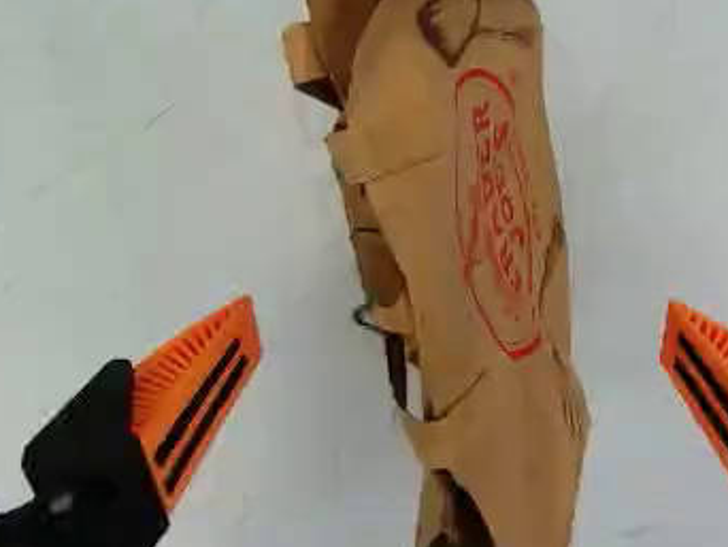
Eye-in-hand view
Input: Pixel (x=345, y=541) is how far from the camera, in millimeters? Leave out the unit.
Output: 557
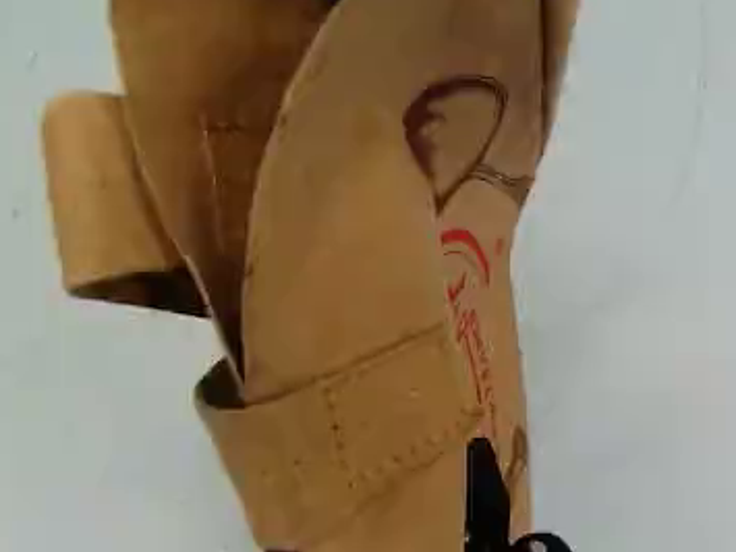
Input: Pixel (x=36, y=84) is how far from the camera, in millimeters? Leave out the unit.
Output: 459
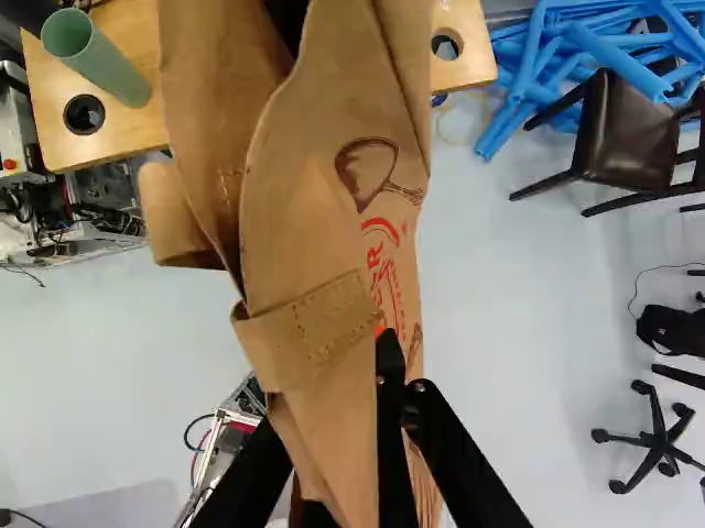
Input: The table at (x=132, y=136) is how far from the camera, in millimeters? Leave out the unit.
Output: 560
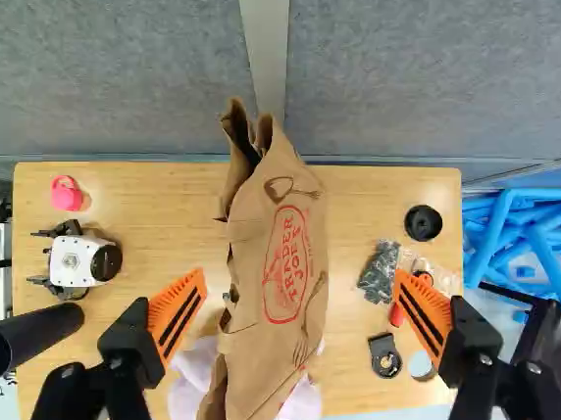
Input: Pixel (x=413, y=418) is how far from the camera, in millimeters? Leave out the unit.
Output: 1166
